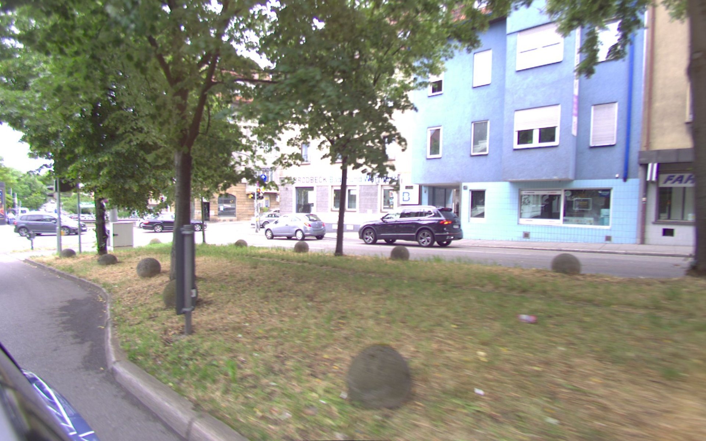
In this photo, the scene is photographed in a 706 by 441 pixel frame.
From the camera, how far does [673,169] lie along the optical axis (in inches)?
525

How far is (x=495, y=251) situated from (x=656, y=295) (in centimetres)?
789

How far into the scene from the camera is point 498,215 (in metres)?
17.4

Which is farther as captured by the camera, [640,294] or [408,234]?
[408,234]

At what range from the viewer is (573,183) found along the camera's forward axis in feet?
50.4

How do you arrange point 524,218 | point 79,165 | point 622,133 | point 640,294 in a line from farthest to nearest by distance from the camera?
point 524,218, point 622,133, point 79,165, point 640,294

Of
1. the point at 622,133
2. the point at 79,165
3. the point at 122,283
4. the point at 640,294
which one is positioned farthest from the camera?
the point at 622,133

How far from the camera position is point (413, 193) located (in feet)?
74.2

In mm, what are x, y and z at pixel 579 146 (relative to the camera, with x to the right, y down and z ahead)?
(9604, -2930, 15167)

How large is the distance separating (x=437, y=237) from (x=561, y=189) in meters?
6.24

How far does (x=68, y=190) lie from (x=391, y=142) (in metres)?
13.0

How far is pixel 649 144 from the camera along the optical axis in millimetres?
13654

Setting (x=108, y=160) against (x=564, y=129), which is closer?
(x=108, y=160)

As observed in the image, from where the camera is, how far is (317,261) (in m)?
9.03

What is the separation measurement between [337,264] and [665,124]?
13535 millimetres

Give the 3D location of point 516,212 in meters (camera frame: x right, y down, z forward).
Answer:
(7.78, -0.30, 16.88)

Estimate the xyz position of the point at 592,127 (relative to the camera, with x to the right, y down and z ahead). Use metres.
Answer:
(9.93, -3.63, 14.89)

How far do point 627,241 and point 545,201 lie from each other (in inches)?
135

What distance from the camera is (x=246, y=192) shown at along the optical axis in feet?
143

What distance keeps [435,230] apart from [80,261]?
39.6ft

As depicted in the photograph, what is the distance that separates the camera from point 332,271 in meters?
7.47

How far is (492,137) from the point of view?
57.4 feet

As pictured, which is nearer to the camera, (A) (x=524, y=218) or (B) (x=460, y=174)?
(A) (x=524, y=218)
